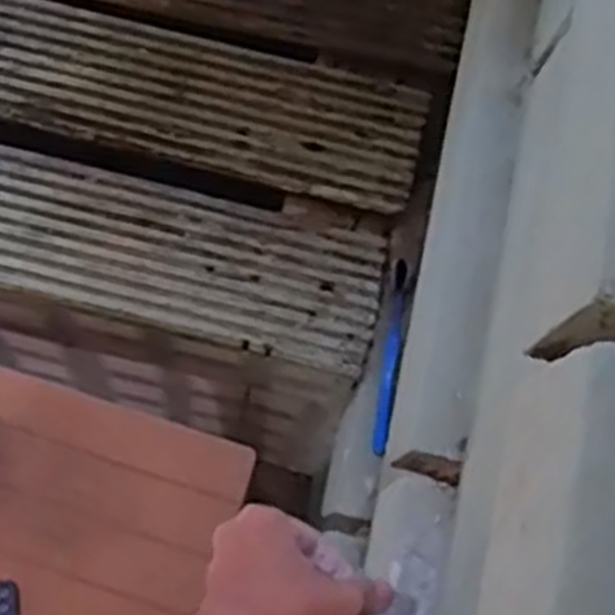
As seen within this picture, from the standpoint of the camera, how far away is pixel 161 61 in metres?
1.010

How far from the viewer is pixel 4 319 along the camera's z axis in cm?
99.6

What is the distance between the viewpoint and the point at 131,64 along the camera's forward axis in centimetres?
100.6

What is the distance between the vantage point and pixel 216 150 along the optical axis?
981 mm

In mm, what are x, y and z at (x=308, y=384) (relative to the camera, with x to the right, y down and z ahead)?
(0, 75, 978)

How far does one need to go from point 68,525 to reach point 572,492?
67.6cm

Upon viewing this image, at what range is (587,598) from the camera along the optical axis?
0.328 m

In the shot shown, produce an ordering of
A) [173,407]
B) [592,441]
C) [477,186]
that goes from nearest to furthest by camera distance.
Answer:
[592,441], [477,186], [173,407]

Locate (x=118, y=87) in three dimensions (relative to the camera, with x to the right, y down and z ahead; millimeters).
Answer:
(-193, -226, 994)

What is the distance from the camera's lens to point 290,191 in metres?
0.975

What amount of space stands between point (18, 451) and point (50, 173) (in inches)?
10.82

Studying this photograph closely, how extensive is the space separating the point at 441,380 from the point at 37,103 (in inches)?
21.48

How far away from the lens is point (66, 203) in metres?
0.942

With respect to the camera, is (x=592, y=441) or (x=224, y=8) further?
(x=224, y=8)

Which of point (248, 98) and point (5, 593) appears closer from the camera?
point (5, 593)

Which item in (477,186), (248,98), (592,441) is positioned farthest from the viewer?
(248,98)

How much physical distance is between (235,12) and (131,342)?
36.0 centimetres

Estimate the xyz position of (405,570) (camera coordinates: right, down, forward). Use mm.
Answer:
(57, 156, 603)

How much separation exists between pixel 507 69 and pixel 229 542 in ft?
1.269

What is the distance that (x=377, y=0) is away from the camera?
102.6 cm

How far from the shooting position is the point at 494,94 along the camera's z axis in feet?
2.350

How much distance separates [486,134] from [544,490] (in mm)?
388
